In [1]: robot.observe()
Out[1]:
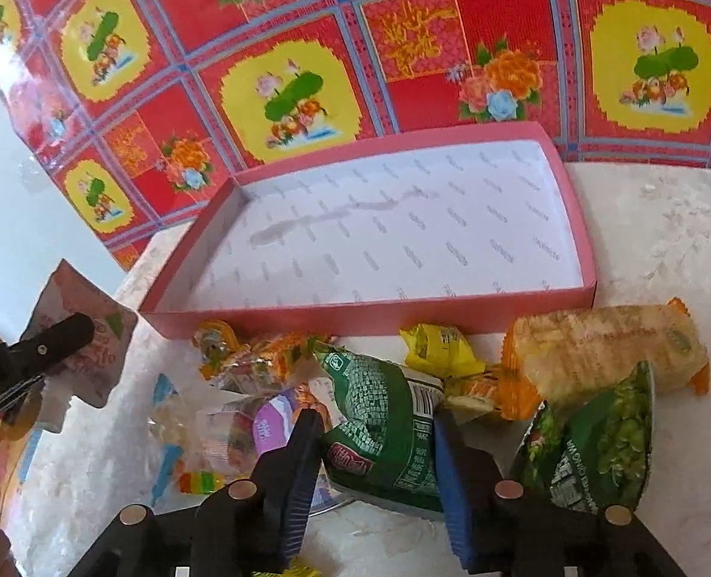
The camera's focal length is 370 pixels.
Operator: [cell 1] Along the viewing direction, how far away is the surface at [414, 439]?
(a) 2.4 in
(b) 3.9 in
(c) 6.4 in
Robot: b
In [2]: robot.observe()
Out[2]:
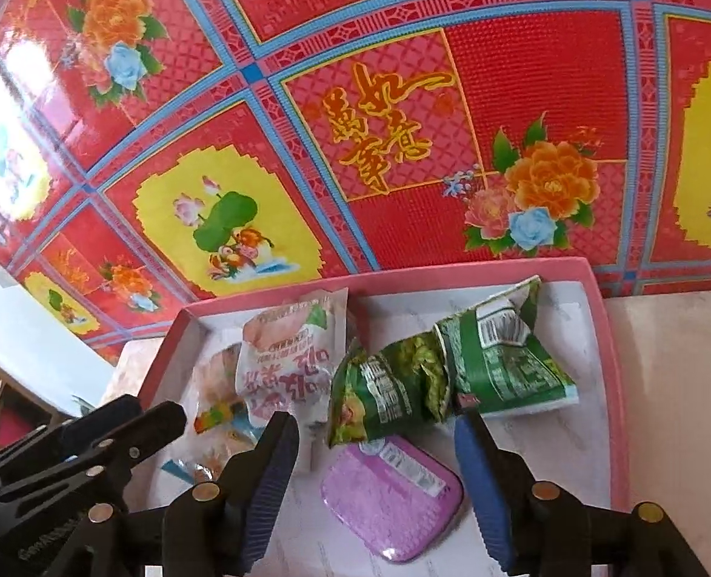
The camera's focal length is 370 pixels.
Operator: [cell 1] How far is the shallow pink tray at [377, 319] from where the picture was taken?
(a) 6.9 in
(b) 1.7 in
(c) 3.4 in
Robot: a
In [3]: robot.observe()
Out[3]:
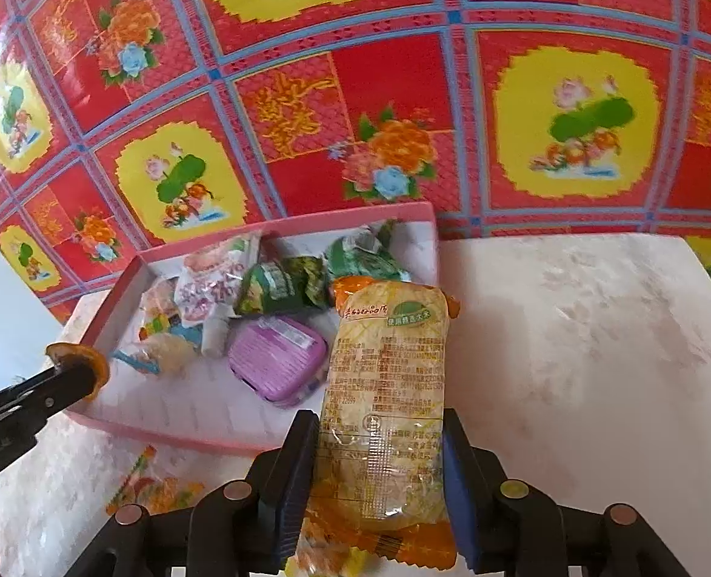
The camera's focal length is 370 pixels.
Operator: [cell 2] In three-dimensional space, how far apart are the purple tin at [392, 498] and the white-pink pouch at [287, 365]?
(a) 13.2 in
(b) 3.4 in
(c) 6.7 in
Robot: b
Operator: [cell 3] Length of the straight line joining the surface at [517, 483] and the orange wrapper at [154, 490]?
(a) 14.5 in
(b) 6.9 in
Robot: b
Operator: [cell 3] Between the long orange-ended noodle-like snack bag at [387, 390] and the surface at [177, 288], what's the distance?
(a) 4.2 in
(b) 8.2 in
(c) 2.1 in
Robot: b
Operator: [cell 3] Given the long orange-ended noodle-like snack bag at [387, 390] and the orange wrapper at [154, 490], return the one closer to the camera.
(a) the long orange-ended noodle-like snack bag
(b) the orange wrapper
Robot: a
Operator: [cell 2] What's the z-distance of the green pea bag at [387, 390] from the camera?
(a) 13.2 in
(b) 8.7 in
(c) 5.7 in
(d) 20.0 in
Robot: c
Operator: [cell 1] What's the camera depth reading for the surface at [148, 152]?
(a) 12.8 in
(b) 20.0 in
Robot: a
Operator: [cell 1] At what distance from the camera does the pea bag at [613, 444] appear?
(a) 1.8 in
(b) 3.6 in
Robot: b
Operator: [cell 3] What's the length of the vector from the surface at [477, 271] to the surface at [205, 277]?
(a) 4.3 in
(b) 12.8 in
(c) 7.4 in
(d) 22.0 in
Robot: c
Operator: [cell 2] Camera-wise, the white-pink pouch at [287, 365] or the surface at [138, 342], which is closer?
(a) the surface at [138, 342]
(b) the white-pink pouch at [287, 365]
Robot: b
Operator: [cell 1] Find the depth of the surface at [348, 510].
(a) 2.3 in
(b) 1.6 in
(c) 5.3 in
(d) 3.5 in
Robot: c
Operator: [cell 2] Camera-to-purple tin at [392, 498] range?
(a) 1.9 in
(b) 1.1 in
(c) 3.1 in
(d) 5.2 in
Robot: d
